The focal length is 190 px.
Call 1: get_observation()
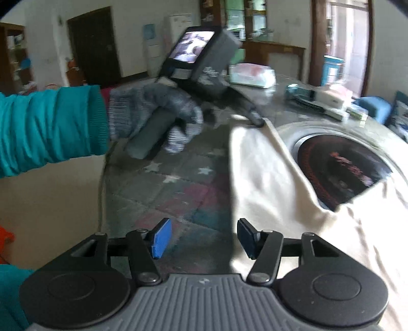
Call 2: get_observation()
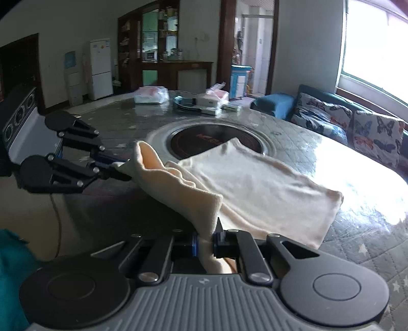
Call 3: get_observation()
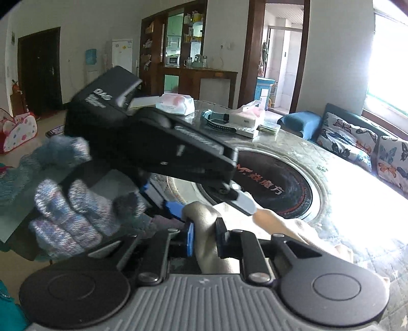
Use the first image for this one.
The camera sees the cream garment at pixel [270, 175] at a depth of 0.234 meters.
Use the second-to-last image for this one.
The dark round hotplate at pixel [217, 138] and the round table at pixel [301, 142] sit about 0.250 meters from each other.
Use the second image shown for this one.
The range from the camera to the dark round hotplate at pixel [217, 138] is 0.481 meters.
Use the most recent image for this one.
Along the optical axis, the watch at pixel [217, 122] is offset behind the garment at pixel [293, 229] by 0.357 meters.
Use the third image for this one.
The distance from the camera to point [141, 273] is 0.058 meters.
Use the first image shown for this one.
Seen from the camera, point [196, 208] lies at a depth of 0.205 meters.
